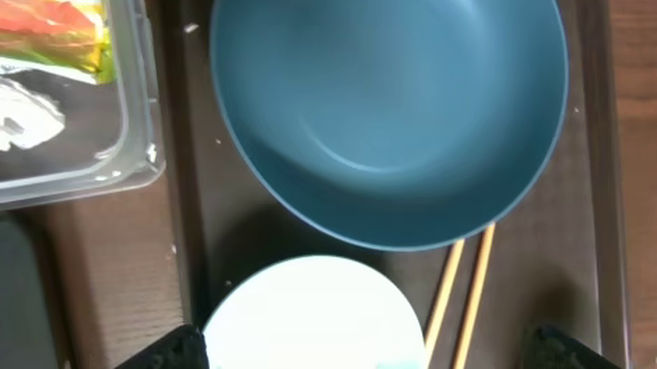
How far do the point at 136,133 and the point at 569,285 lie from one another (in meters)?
0.305

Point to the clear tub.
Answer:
[134, 146]

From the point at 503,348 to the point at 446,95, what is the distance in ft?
0.589

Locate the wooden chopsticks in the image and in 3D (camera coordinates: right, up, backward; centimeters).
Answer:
[470,310], at (9.5, -8.5, -29.8)

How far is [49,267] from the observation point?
0.807 ft

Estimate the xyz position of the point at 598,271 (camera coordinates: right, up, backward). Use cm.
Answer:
(20.2, -6.5, -32.3)

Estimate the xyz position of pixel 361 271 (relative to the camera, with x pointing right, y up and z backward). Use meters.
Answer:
(0.018, -0.047, -0.243)

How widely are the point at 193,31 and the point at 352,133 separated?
10.7 cm

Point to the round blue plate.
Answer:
(386, 76)

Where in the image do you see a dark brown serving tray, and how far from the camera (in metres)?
(596,215), 0.321 metres

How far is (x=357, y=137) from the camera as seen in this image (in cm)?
28.1

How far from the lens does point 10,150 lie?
231 millimetres

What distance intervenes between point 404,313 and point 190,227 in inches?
5.07

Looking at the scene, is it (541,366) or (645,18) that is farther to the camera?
(645,18)

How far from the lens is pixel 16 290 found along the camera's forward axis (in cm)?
24.2

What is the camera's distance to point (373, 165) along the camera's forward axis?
283mm

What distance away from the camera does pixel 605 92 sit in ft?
1.021

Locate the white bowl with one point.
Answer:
[309,341]

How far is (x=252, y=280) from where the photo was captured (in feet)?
0.742

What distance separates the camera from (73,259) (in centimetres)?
25.0

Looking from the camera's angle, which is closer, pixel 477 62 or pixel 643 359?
pixel 477 62

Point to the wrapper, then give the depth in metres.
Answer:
(35,27), 0.220 metres

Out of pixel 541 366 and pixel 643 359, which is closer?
pixel 541 366
